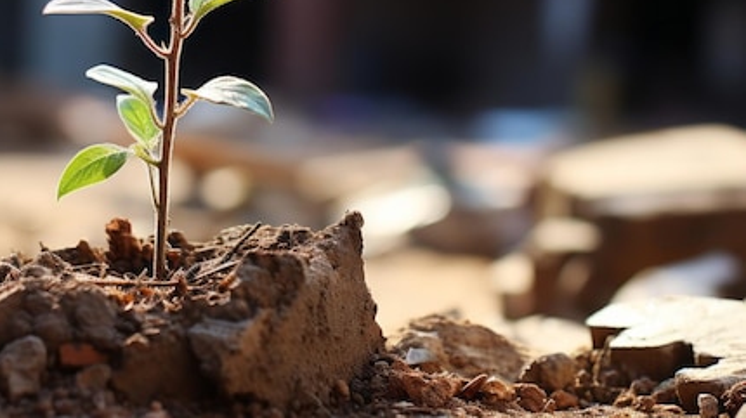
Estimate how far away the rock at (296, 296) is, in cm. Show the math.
Endpoints: (195, 360), (370, 293)
Physical size: about 7.9 cm
Size in the image = sqrt((370 - 195)^2 + (360 - 293)^2) = 187 px
Focal length: about 1770 px
Depth = focal length * physical size / size in the image = 1770 * 7.9 / 187 = 74.8 cm
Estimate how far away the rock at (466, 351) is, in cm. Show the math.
Endpoints: (391, 344), (526, 363)
Physical size: about 7.2 cm
Size in the image = sqrt((526 - 391)^2 + (363 - 344)^2) = 136 px
Depth = focal length * physical size / size in the image = 1770 * 7.2 / 136 = 93.7 cm
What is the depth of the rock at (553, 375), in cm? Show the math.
Endpoints: (521, 373), (578, 373)
Physical size: about 2.9 cm
Size in the image = 578 - 521 = 57 px
Depth = focal length * physical size / size in the image = 1770 * 2.9 / 57 = 90.1 cm
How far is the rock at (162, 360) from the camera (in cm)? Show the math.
Endpoints: (111, 376), (200, 376)
Physical size: about 3.6 cm
Size in the image = 200 - 111 = 89 px
Depth = focal length * physical size / size in the image = 1770 * 3.6 / 89 = 71.6 cm
